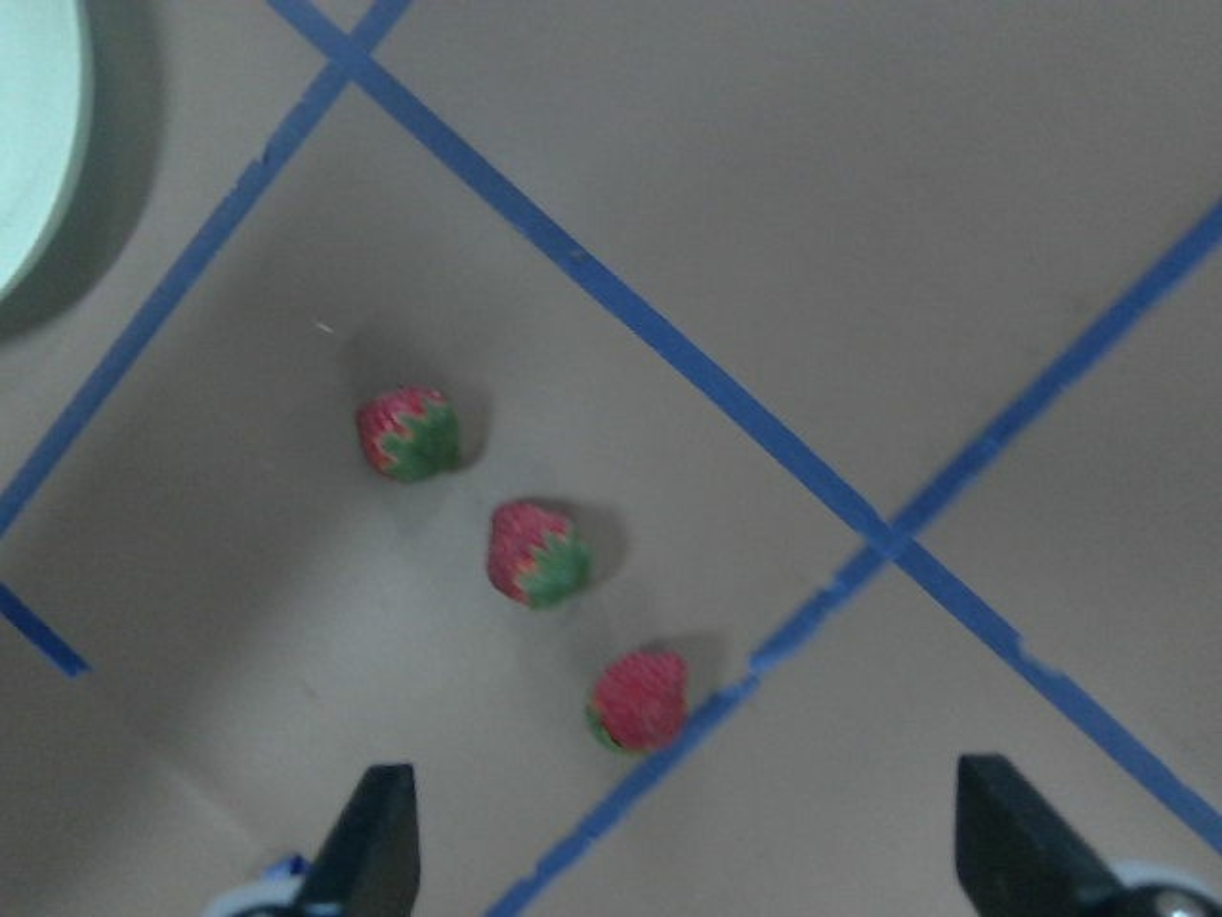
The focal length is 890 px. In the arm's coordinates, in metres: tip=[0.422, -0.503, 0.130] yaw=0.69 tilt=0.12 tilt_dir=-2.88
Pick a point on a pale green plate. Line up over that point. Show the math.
Pale green plate: at (44, 33)
Spot straight below the gripper: (699, 611)
Error right in the image ≈ -0.207 m
Error up in the image ≈ 0.195 m
Image right, in the arm's axes = (cos(yaw), sin(yaw)) = (cos(0.69), sin(0.69)) = (0.771, 0.637)
Image up, in the arm's axes = (-sin(yaw), cos(yaw)) = (-0.637, 0.771)
Move = error right · image right + error up · image up = -0.207 · (0.771, 0.637) + 0.195 · (-0.637, 0.771) = (-0.284, 0.018) m
New position = tip + move = (0.422, -0.503) + (-0.284, 0.018) = (0.138, -0.485) m
Length of the move = √((-0.284)² + 0.018²) = 0.285 m
Lined up already (within 0.02 m)? 0.285 ≥ 0.02, so no
